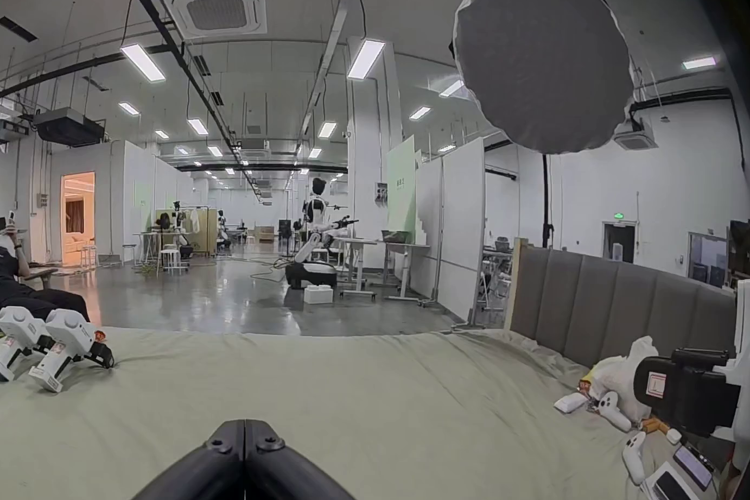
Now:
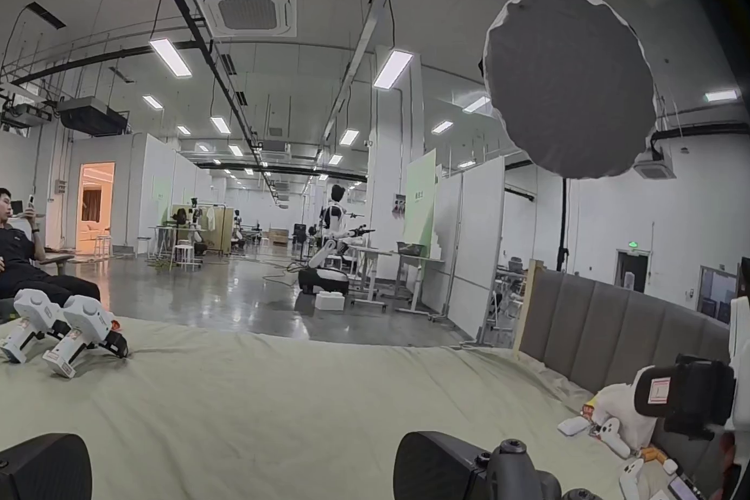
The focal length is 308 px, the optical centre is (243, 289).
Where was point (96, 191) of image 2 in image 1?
[79, 202]
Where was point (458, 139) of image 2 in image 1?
[436, 124]
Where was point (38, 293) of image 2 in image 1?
[21, 310]
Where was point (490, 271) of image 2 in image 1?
[477, 253]
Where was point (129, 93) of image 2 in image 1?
[105, 101]
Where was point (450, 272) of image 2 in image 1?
[437, 256]
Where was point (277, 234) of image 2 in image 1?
[263, 231]
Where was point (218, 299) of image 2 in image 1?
[208, 301]
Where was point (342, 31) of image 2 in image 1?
[313, 24]
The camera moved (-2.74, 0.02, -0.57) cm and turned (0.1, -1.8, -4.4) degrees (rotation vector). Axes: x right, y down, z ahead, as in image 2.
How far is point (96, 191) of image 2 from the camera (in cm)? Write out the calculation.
Same point in image 1: (79, 202)
Lens distortion: too large to triangulate
Estimated depth: about 676.6 cm
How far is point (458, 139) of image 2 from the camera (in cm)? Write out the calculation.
Same point in image 1: (436, 124)
Lens distortion: too large to triangulate
Estimated depth: about 565.0 cm
